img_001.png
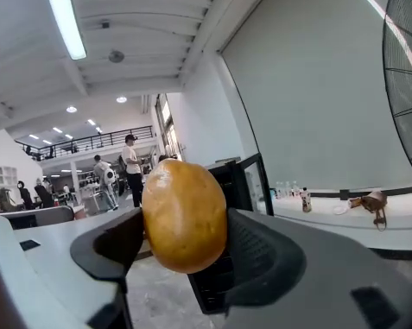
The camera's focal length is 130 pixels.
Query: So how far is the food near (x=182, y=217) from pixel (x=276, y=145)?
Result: 67.9 inches.
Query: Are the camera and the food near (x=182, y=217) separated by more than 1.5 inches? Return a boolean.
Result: True
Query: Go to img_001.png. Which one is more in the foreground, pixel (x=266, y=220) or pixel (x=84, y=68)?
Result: Pixel (x=266, y=220).
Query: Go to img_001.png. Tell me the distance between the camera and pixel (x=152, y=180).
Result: 3.5 inches.
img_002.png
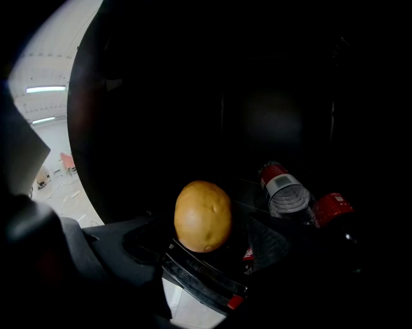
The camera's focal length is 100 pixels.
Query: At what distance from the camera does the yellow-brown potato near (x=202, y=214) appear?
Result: 3.1 inches.
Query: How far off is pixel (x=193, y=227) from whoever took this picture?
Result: 3.1 inches.
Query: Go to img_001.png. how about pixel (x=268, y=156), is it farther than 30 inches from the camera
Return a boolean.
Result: True
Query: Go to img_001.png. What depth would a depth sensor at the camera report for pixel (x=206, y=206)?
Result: 3.4 inches.
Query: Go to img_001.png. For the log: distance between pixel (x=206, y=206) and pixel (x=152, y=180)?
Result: 1.6 inches.
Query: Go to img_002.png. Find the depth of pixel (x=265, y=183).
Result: 6.9 inches.
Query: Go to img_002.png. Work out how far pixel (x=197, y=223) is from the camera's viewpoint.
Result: 3.0 inches.
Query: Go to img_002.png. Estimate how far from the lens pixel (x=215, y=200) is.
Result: 3.1 inches.
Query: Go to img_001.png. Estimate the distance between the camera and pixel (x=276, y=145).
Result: 60.6 inches.
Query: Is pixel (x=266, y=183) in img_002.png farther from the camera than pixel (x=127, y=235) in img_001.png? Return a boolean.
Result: True
